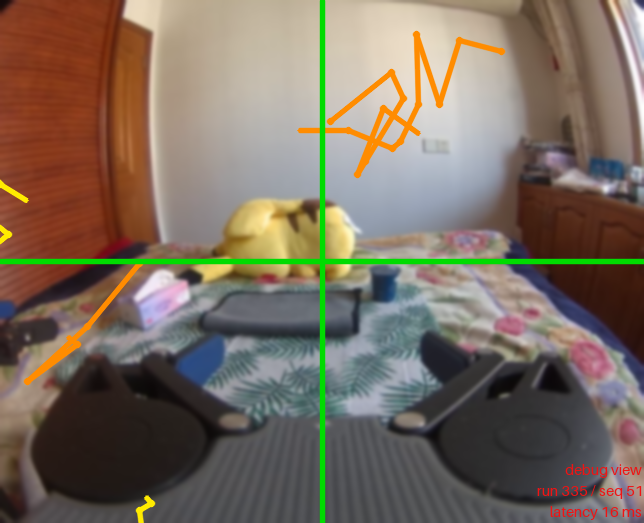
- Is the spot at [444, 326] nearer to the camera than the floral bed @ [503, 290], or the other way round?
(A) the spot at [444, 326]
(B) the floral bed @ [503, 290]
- (A)
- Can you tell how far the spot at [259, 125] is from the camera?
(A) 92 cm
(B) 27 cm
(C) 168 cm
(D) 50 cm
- (C)
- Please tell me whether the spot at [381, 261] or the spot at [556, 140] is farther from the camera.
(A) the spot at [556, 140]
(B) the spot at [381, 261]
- (A)
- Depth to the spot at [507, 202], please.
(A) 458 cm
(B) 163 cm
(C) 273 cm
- (B)
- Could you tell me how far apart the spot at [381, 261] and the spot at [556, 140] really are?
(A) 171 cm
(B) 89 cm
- (A)
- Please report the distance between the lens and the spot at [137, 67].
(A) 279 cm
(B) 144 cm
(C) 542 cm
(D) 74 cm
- (B)
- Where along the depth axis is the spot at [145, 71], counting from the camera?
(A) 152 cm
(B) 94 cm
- (A)
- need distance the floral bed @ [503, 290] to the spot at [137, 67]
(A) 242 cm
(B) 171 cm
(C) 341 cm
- (A)
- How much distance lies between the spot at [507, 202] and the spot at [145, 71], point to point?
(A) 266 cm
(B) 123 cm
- (A)
